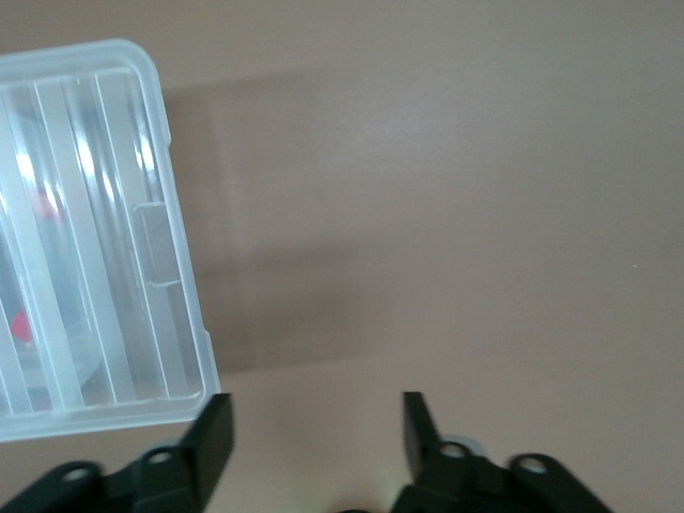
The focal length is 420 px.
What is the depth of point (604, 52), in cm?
54.5
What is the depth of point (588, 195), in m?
0.580
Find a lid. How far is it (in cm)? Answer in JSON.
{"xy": [100, 253], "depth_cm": 53.6}
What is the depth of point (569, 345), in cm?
62.3
